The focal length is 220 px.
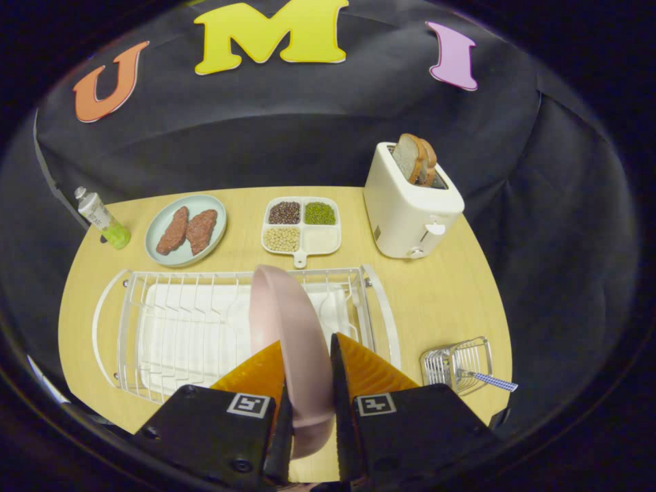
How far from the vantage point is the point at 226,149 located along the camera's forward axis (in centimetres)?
48.8

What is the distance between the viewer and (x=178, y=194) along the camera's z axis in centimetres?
54.5

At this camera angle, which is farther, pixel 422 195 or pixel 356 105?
pixel 356 105

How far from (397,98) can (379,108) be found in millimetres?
62

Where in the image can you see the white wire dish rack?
(173, 328)

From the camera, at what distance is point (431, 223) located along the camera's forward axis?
348mm

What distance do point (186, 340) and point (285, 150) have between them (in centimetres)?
55.5

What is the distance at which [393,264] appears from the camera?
453 mm

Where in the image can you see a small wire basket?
(456, 365)

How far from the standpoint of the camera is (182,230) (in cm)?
43.3

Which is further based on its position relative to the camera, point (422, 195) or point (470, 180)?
point (470, 180)

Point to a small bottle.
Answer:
(101, 217)

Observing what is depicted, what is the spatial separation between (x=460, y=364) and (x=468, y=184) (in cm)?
71.2

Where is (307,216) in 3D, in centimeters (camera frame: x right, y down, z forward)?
(-4.6, -7.7, 50.3)

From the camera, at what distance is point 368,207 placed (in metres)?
0.527

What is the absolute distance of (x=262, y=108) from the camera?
40.3cm

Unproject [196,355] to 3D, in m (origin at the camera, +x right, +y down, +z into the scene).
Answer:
(-0.226, 0.219, 0.285)

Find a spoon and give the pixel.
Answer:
(490, 380)

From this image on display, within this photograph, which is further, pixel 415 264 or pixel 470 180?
pixel 470 180

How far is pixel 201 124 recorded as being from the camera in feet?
1.298

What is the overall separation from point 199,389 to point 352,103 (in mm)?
596

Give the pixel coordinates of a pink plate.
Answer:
(289, 328)
